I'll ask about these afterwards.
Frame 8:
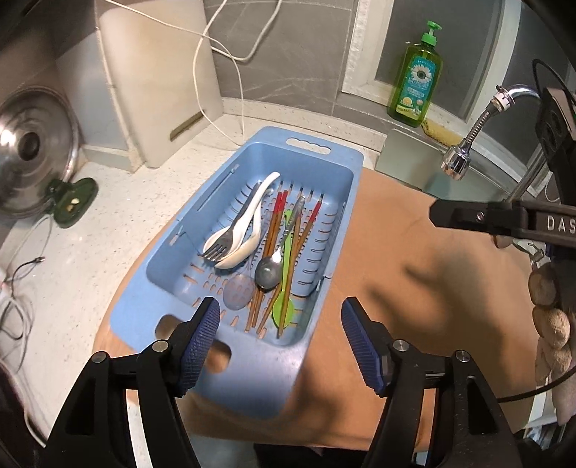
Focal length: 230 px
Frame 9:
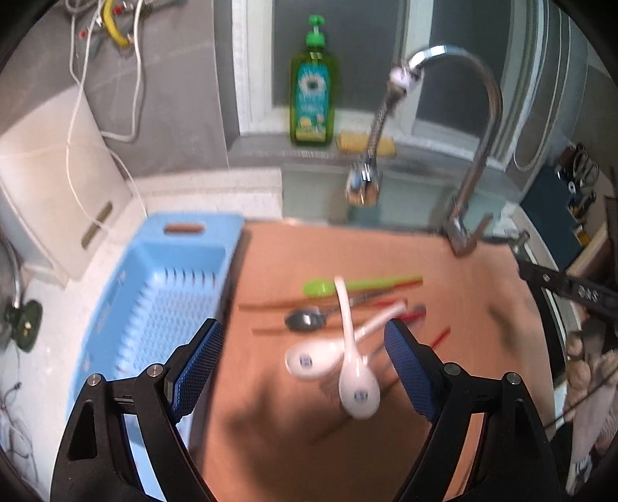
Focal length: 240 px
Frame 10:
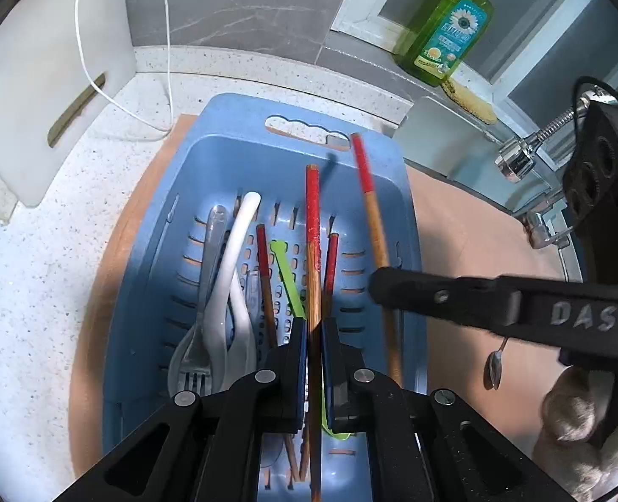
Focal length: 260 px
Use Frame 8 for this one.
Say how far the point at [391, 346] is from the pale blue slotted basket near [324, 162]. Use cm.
29.1 cm
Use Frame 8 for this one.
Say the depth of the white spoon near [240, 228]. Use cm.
30.2 cm
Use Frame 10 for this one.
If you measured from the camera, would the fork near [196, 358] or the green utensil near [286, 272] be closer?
the fork
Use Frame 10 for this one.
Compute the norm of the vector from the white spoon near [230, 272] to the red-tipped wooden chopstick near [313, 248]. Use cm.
8.4 cm
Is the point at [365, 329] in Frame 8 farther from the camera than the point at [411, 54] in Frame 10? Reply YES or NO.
NO
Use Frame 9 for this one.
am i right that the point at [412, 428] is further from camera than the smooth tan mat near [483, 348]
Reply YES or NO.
NO
